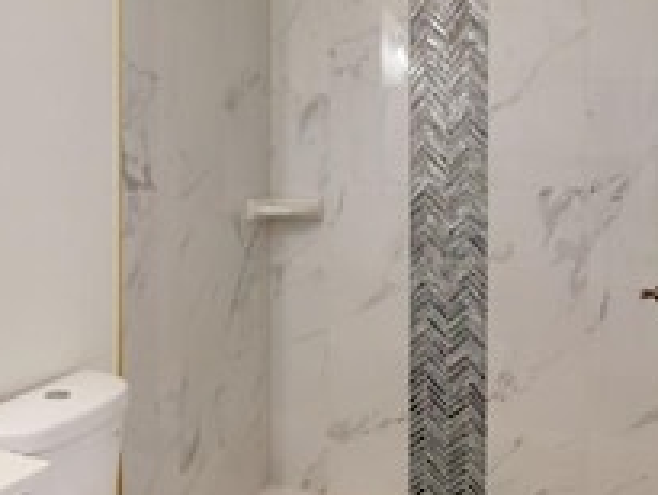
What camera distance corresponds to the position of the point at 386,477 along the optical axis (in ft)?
10.1

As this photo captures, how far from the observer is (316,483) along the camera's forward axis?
3.16 metres

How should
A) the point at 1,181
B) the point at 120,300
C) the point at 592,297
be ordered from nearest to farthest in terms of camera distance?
the point at 1,181, the point at 120,300, the point at 592,297

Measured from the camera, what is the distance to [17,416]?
1.61 m

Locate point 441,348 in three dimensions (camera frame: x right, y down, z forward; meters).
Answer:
(0.36, 0.35, 3.03)

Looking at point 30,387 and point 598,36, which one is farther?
point 598,36

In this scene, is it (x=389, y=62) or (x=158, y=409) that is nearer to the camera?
(x=158, y=409)

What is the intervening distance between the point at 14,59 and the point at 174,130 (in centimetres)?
78

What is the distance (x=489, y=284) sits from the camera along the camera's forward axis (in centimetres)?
297

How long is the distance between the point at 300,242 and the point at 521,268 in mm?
763

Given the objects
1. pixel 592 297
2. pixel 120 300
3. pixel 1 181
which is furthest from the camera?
pixel 592 297

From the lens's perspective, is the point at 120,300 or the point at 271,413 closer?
the point at 120,300

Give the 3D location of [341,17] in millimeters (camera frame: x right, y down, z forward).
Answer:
(19, -755, 3154)

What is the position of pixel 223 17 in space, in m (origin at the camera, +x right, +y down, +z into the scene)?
(-0.35, -0.70, 2.88)

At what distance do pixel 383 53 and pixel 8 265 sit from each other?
66.5 inches

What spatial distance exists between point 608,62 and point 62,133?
5.46 feet

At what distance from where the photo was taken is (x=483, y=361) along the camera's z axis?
2.98 metres

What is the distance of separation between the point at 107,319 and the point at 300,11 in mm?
1509

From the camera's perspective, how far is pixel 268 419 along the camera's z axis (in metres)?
3.20

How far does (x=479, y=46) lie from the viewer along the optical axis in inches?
118

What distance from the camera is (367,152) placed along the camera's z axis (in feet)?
10.2

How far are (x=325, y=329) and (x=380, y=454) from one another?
480mm

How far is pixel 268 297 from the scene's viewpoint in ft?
10.5
